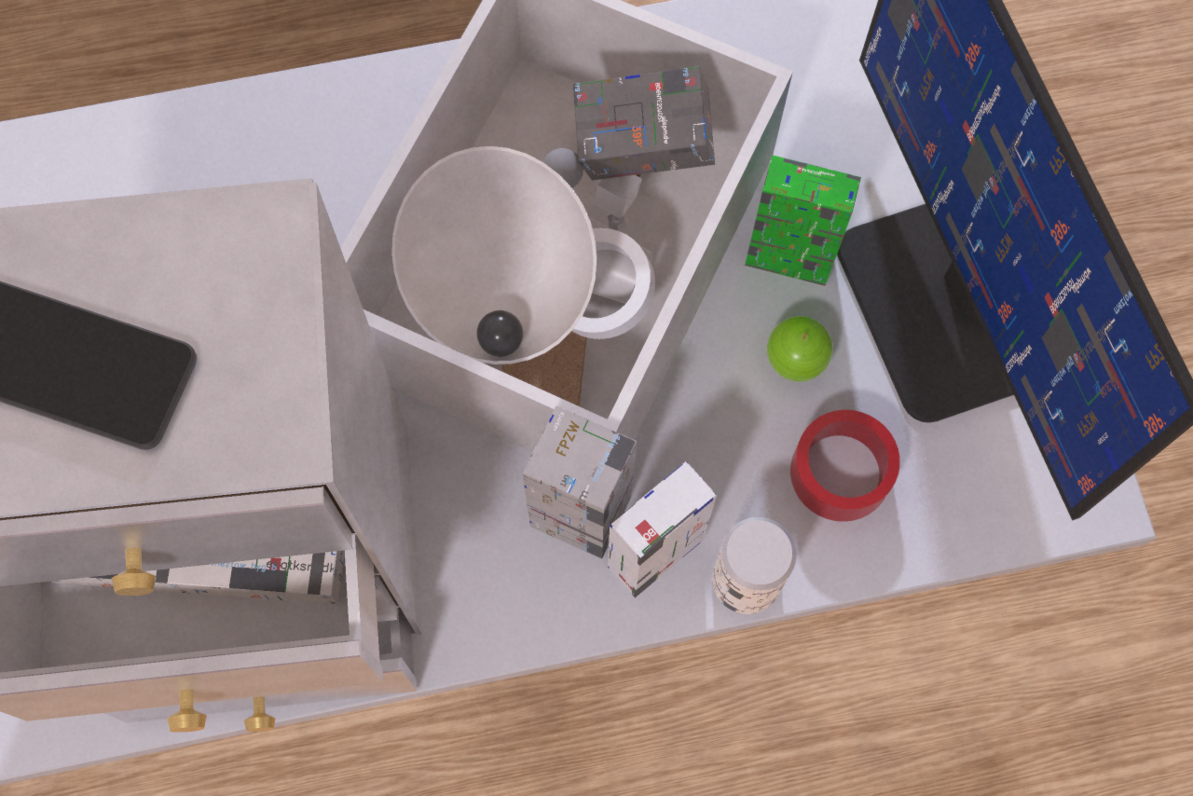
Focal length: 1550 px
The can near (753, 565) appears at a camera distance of 4 ft.
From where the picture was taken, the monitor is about 5 ft away.
